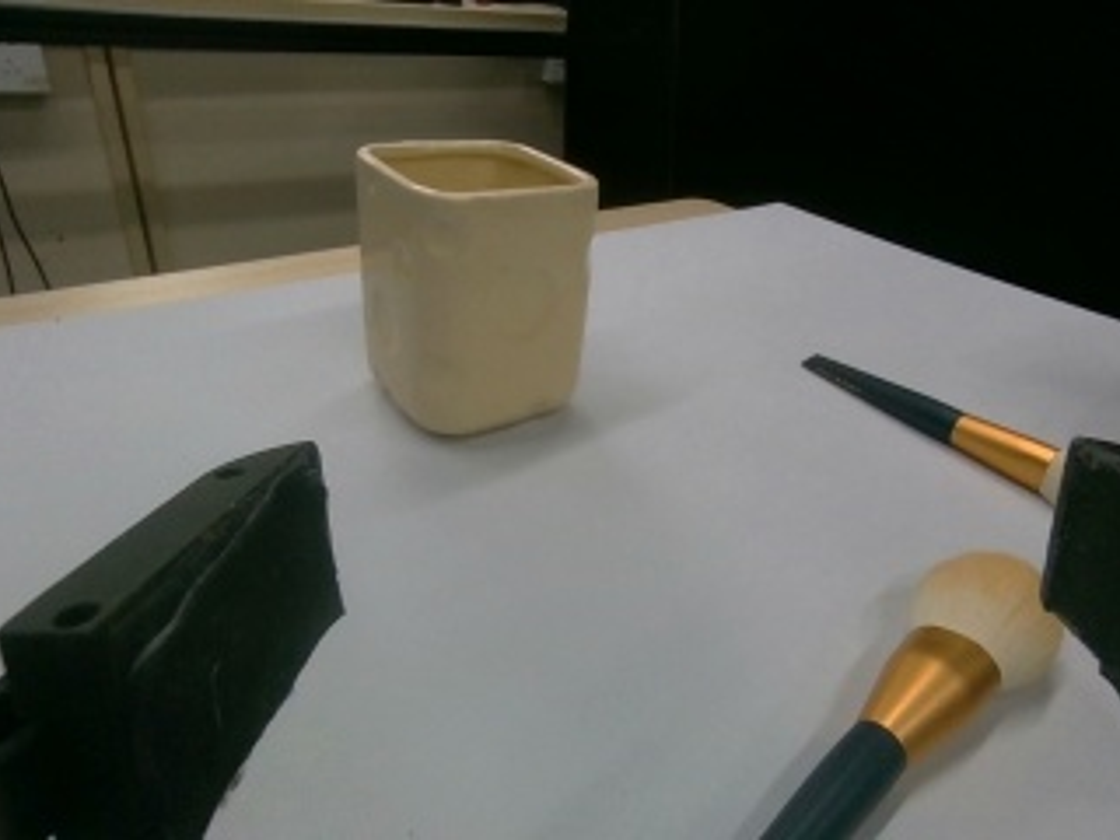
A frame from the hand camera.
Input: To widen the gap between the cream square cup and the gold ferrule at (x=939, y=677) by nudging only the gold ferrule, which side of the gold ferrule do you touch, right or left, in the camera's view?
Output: left
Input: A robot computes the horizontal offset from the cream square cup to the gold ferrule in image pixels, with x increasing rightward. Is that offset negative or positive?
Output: positive
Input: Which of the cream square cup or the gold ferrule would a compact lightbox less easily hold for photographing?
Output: the cream square cup
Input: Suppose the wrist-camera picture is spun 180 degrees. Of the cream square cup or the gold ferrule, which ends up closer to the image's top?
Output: the gold ferrule
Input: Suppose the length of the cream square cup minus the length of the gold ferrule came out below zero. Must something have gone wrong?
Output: yes
